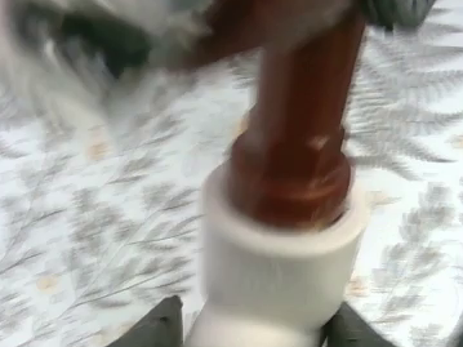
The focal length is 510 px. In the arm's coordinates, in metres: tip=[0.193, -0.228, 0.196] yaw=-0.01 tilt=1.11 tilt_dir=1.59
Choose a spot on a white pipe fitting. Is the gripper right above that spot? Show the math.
White pipe fitting: at (274, 281)
Where the gripper would land: (253, 310)
Error right in the image ≈ 0.007 m
Error up in the image ≈ 0.001 m
Image right, in the arm's axes = (cos(yaw), sin(yaw)) = (cos(-0.01), sin(-0.01)) = (1.000, -0.010)
Image up, in the arm's axes = (-sin(yaw), cos(yaw)) = (0.010, 1.000)
Move = error right * image right + error up * image up = 0.007 * (1.000, -0.010) + 0.001 * (0.010, 1.000) = (0.007, 0.001) m
Target = tip + move = (0.193, -0.228) + (0.007, 0.001) = (0.200, -0.227) m
Distance to move = sqrt(0.007^2 + 0.001^2) = 0.007 m
Lined up (within 0.02 m)? 0.007 < 0.02, so yes
